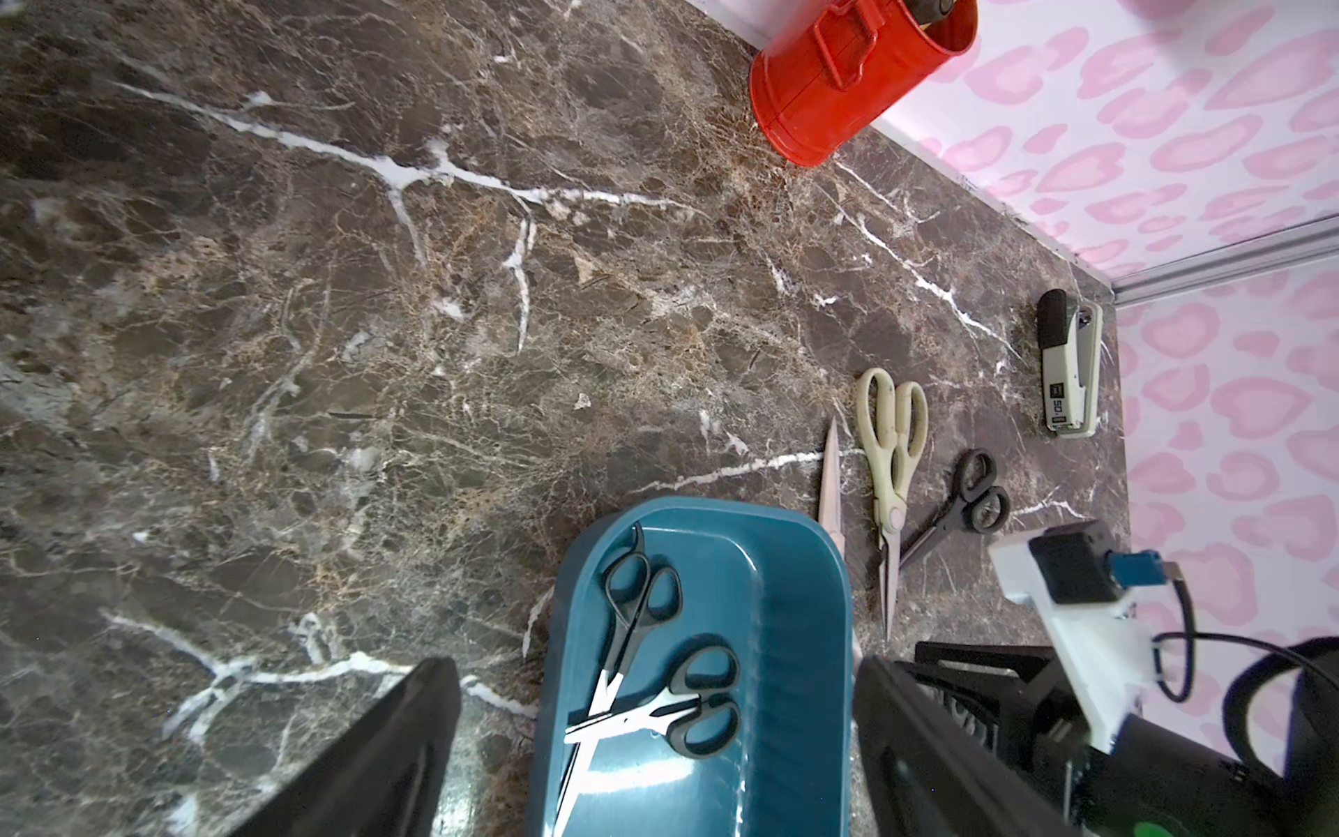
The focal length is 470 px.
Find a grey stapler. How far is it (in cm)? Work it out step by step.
Position in the image: (1067, 321)
Edge pixels: (1069, 296), (1069, 436)
Span in the image = 436 - 296 = 140 px
Real span ≈ 14.4 cm
Distance from the camera = focal length × real span / span in the image = 470 × 14.4 / 140 = 48.3 cm
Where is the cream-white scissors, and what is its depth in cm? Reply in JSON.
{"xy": [895, 428], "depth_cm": 38.3}
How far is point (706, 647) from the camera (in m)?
0.28
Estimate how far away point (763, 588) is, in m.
0.30
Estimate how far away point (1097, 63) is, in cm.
39.4
